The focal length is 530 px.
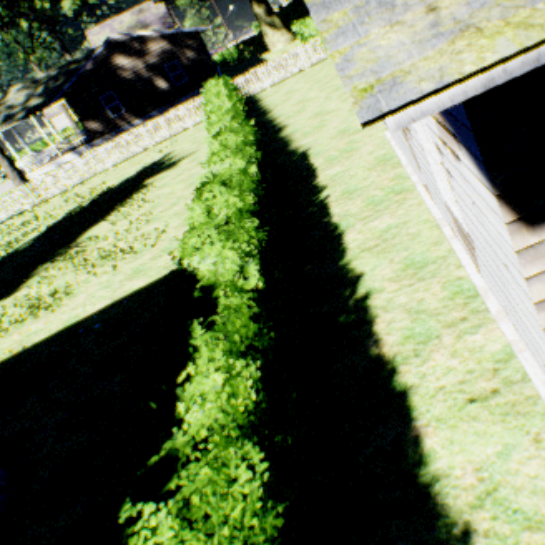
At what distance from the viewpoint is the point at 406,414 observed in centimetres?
550

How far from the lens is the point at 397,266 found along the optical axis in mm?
7871

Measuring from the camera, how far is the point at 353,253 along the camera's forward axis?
8.92 meters

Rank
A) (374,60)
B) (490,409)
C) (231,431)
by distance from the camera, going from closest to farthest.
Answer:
(374,60)
(231,431)
(490,409)

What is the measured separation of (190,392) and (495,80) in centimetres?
361

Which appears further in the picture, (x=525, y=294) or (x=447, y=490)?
(x=447, y=490)

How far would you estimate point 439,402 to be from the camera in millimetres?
5388

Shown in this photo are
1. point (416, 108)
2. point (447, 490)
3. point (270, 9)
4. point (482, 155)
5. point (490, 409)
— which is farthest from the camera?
point (270, 9)

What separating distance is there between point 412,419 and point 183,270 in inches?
129

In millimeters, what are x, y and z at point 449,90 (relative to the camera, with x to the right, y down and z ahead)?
(636, -655, 1783)

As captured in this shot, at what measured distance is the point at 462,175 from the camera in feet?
13.7

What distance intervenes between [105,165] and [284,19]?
3867 centimetres

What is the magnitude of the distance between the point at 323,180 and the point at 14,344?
8.09 metres

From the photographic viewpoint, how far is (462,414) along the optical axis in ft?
16.8

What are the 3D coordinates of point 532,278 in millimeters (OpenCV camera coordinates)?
(1821, 38, 3510)

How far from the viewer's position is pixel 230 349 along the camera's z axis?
5.10 meters

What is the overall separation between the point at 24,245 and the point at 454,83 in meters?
24.5

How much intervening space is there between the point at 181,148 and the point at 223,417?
2373 centimetres

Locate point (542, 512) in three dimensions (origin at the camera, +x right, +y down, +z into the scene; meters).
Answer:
(2.08, 1.83, 4.01)

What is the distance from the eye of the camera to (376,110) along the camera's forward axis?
1752 mm

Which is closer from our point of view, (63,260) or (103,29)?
(63,260)

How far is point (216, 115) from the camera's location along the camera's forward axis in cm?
1672

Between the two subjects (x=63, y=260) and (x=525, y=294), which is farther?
(x=63, y=260)
